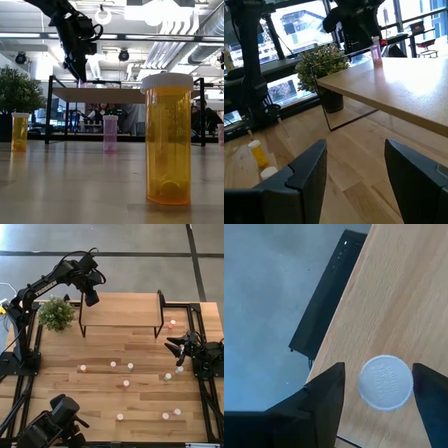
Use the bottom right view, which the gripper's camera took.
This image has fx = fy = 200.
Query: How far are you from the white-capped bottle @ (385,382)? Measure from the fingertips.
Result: 2.5 cm
